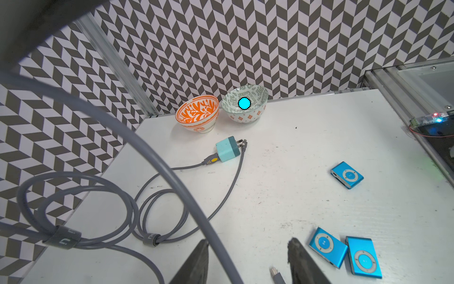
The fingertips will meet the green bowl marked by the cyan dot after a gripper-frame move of 0.010 meters to the right, 0.005 meters up and 0.379 meters forward.
